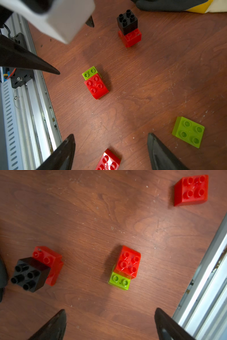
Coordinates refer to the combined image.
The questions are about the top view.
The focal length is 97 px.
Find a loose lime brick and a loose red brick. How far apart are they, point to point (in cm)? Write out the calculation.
Loose lime brick: at (188, 131), depth ~ 14.8 cm
Loose red brick: at (108, 161), depth ~ 16.2 cm
Gap across the image ~ 13.5 cm
Depth gap = 16.2 - 14.8 = 1.4 cm
Total distance = sqrt(gap across the image**2 + depth gap**2) = sqrt(13.5**2 + 1.4**2) = 13.6 cm
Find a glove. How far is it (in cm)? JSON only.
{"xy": [187, 5], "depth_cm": 20.7}
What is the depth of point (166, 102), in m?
0.18
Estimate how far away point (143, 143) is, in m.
0.17
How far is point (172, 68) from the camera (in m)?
0.20
